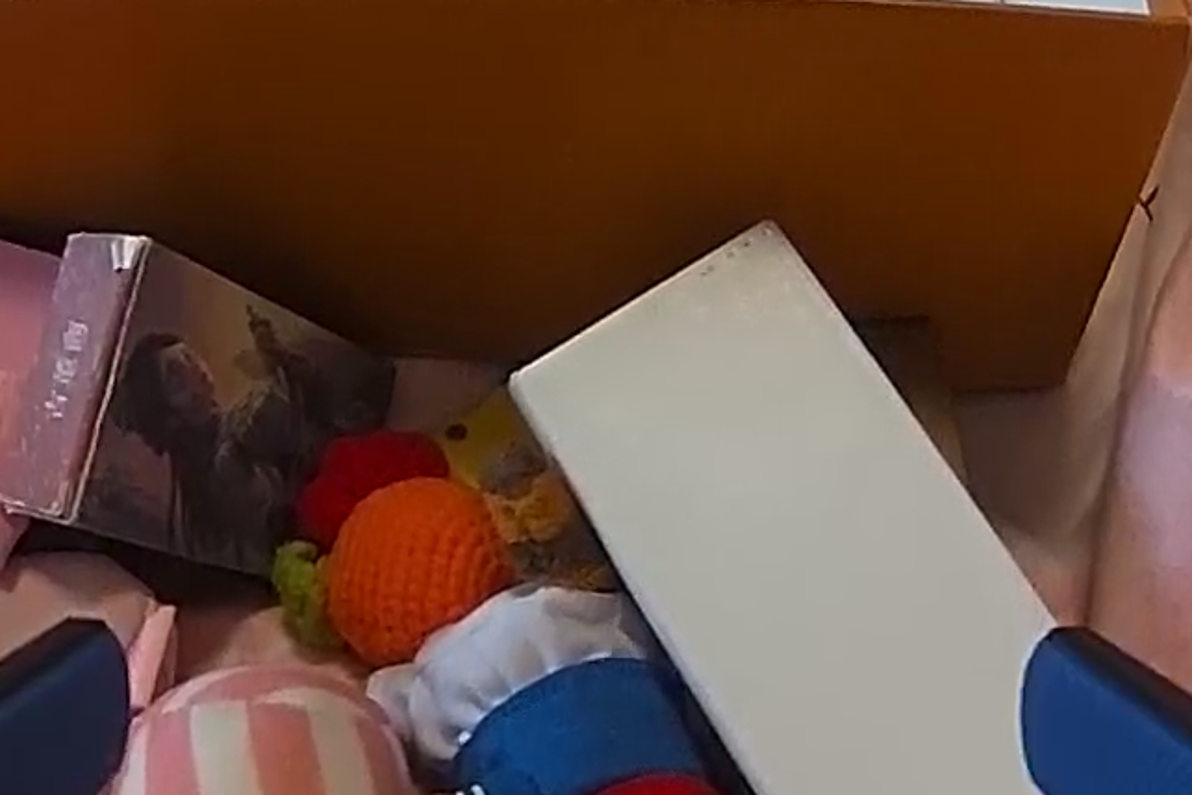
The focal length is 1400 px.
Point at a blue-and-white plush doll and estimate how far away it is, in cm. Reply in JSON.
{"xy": [551, 745], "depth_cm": 22.9}
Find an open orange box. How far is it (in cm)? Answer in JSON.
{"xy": [495, 152], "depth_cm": 26.4}
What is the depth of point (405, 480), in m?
0.288
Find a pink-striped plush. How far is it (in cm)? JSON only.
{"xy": [254, 792], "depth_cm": 21.3}
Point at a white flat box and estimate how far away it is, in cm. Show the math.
Location: (820, 588)
Endpoints: (702, 705), (990, 526)
Span in pixels = √((990 - 702)² + (705 - 526)²) = 339 px
True span ≈ 5.8 cm
Depth = focal length · true span / span in pixels = 1400 · 5.8 / 339 = 24.0 cm
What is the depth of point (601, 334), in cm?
25.6
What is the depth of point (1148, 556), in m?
0.251
